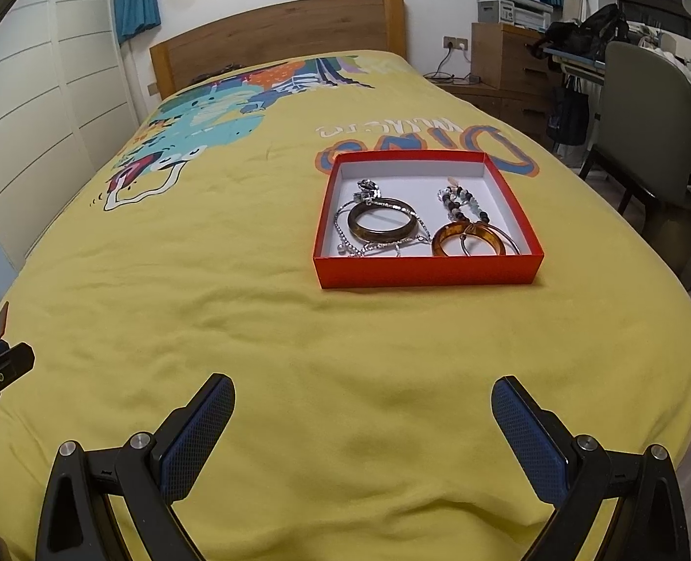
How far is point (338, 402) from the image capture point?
0.625 feet

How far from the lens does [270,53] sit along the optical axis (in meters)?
1.376

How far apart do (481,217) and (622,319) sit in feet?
0.627

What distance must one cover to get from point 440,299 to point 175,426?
21.9cm

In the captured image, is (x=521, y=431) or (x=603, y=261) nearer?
(x=521, y=431)

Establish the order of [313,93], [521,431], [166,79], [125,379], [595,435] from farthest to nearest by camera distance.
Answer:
1. [166,79]
2. [313,93]
3. [125,379]
4. [595,435]
5. [521,431]

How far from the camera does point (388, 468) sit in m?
0.153

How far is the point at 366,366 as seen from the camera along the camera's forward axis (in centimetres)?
20.9

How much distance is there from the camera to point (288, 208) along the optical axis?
1.182 ft

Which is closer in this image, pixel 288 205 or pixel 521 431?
pixel 521 431

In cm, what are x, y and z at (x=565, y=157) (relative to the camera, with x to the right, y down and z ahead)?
(134.7, -78.3, 139.7)

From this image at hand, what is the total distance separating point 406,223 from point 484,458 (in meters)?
0.243

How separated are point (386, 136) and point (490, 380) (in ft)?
1.428

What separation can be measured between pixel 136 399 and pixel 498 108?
6.301 feet

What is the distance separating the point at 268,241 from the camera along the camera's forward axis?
322mm

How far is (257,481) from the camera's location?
6.09 inches

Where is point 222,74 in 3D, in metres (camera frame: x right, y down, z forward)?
(-0.753, -1.234, 1.394)

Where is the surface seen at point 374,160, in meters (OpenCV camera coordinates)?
(0.038, -0.161, 0.384)

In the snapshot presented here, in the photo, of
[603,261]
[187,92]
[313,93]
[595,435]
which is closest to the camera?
[595,435]

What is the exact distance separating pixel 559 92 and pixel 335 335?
1.783 meters

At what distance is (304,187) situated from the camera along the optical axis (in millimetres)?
393

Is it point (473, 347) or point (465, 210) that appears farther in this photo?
point (465, 210)

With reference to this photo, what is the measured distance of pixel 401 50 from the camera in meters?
1.412
